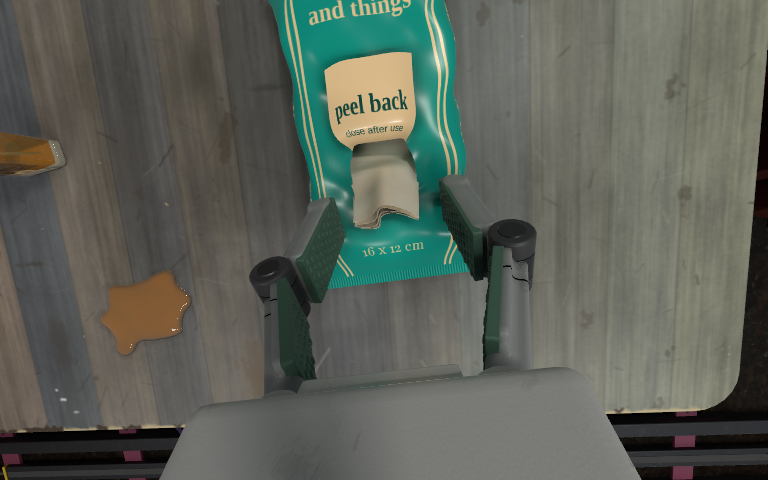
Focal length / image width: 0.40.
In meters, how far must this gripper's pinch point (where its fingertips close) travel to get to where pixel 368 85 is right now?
0.07

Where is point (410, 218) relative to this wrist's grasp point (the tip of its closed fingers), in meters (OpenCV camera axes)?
(0.012, -0.001, 0.023)

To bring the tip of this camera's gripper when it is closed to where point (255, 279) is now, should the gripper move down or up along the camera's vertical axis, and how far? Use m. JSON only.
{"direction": "down", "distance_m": 0.025}

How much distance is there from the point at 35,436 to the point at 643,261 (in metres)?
1.75

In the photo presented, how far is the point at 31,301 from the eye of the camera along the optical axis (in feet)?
0.80

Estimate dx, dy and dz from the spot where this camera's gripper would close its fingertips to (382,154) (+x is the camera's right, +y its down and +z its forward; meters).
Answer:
(-0.004, -0.039, 0.031)

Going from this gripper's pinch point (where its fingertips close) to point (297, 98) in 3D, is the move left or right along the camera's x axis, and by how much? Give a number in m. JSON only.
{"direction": "left", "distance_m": 0.049}

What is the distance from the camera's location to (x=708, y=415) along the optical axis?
971mm

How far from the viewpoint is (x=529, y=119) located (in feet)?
0.68

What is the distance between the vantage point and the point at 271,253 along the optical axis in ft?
0.75

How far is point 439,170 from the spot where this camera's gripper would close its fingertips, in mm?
42

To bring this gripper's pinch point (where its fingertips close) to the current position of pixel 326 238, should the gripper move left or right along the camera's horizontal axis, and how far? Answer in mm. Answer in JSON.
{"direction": "left", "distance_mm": 29}

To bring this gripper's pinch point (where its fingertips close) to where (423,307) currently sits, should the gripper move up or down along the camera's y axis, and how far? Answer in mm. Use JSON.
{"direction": "down", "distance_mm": 58}

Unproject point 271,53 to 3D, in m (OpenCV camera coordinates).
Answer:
(-0.073, -0.120, 0.208)

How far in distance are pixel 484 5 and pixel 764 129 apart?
58.1 cm

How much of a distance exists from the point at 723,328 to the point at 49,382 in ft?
1.63

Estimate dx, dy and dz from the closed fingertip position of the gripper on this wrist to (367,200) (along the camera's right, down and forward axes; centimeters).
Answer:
(-1.2, -1.0, 1.6)

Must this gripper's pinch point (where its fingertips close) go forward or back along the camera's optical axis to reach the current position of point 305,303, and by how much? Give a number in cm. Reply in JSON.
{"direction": "back", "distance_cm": 2.8}

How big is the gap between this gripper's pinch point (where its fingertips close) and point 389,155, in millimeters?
49

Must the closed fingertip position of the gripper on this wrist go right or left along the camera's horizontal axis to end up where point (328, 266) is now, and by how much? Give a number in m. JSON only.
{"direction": "left", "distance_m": 0.028}
